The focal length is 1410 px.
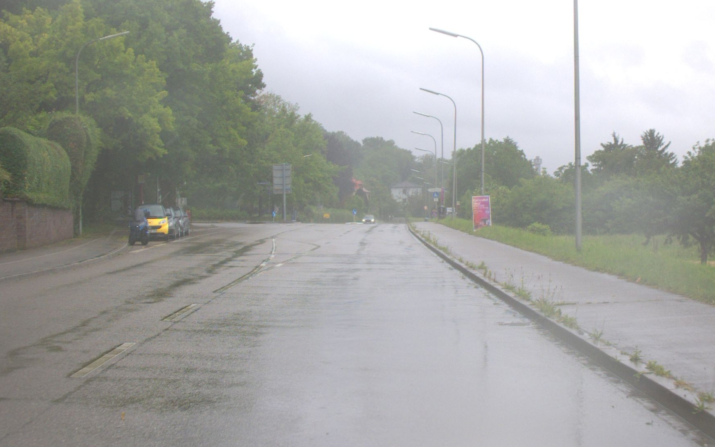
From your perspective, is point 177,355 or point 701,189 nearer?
point 177,355

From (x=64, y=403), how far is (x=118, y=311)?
8.95 metres

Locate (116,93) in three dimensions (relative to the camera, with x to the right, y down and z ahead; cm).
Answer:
(-1086, -578, 6341)

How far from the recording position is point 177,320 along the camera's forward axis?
702 inches

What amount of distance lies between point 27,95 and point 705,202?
1340 inches

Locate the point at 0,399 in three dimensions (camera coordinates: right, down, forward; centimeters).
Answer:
(-269, 132, 1061)

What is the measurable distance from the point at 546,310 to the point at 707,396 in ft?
27.0

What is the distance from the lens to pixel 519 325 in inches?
711

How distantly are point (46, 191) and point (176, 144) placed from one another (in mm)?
27465

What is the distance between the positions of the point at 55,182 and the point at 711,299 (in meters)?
31.3

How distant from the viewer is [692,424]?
10.0 m

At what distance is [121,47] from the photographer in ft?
209

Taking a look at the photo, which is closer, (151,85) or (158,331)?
(158,331)

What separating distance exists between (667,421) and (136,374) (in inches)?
187

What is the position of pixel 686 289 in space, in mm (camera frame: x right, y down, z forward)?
(4903, 974, 20944)

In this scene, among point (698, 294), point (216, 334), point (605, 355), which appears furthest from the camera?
point (698, 294)

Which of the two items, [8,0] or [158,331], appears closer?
[158,331]

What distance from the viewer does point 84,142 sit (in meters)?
55.9

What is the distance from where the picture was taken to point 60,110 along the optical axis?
62.5 metres

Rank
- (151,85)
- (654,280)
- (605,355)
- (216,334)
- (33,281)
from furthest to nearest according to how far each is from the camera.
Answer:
(151,85)
(33,281)
(654,280)
(216,334)
(605,355)

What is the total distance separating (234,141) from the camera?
77.4 metres

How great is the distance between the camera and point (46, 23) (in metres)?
64.9

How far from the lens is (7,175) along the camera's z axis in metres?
37.0
